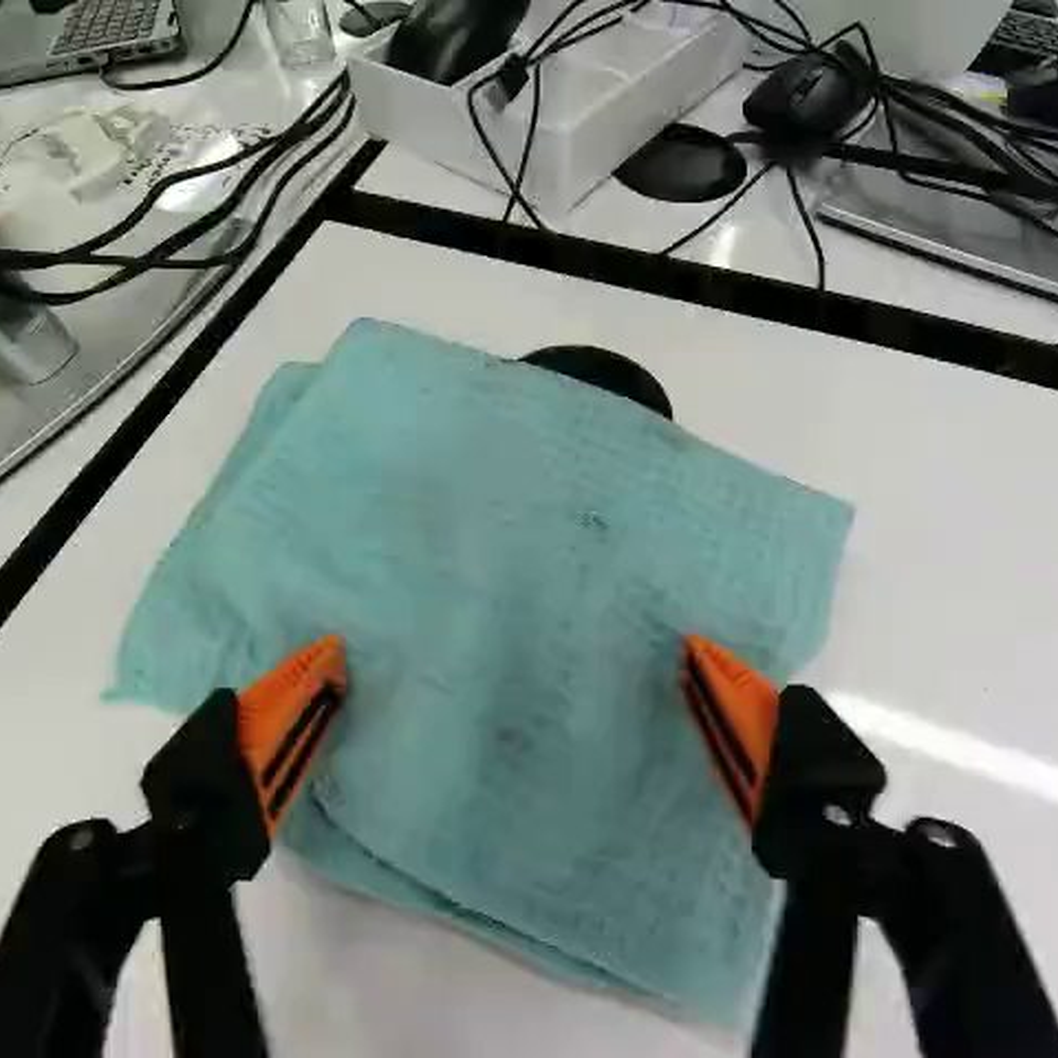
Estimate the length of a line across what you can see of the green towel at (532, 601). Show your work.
Actual size ≈ 20.1 cm
Edges: (404, 906), (619, 394)
Size in pixels = √((619 - 404)² + (906 - 394)²) = 555 px
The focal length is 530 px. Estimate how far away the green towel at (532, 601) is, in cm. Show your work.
Depth = focal length · actual size / size in pixels = 530 · 20.1 / 555 = 19.2 cm
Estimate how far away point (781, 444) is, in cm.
24.5
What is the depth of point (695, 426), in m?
0.250
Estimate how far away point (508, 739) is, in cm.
17.2
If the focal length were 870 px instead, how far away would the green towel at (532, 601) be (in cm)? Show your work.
Depth = focal length · actual size / size in pixels = 870 · 20.1 / 555 = 31.5 cm
